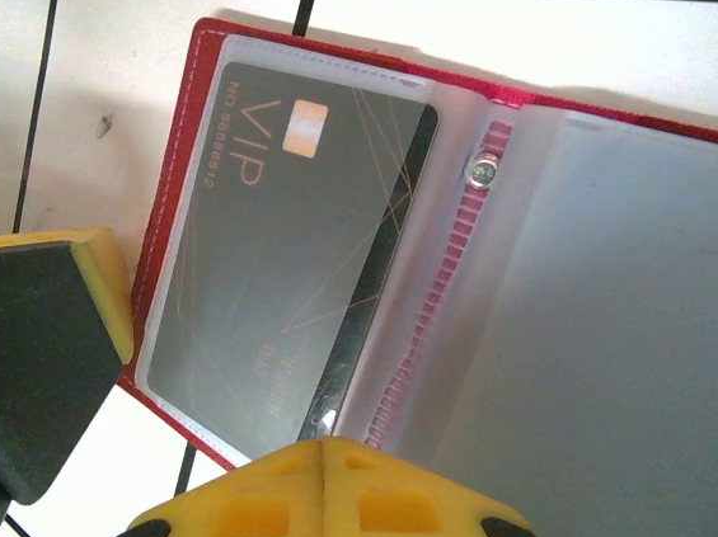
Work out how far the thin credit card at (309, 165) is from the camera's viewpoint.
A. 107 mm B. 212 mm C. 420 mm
A. 107 mm
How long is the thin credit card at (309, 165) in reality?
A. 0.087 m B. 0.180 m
A. 0.087 m
